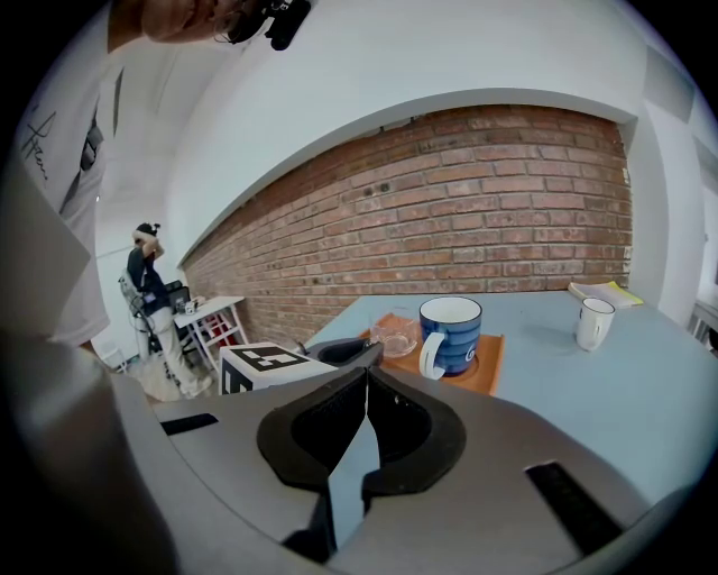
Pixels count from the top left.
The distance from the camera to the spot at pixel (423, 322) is 8 in.
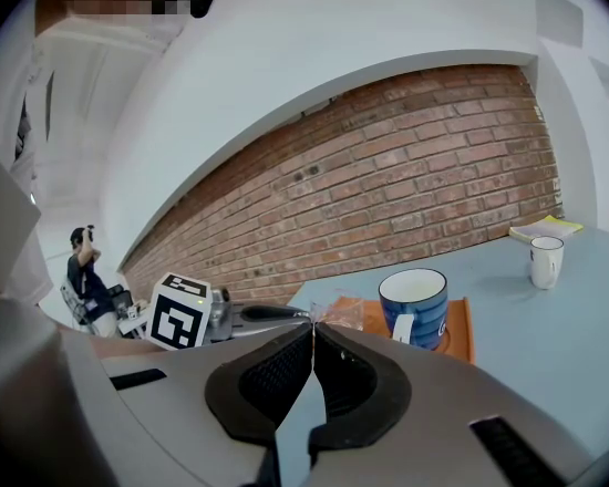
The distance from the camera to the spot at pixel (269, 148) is 26 in.
